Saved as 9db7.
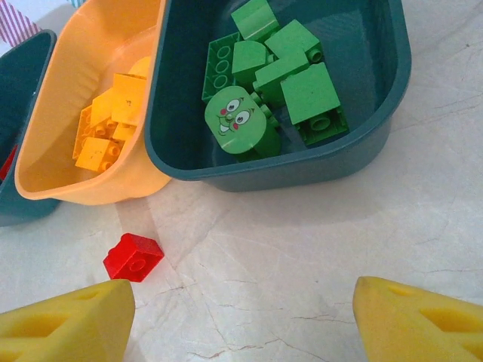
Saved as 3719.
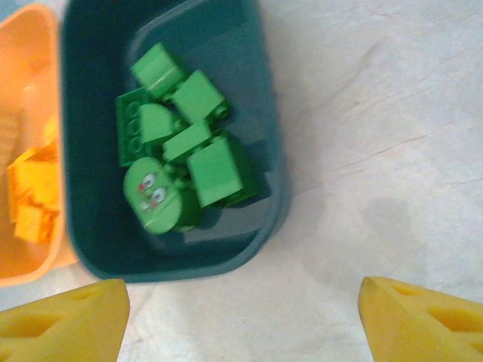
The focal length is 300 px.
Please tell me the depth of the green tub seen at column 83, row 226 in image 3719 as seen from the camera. 0.216 m or so.
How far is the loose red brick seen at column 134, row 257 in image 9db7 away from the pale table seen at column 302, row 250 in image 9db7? Roughly 0.124 m in a straight line.
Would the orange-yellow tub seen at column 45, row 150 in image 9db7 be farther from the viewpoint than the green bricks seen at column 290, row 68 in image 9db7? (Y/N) Y
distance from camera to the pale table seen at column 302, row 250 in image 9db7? It's about 0.194 m away.
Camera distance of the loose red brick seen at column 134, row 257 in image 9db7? Looks like 0.222 m.
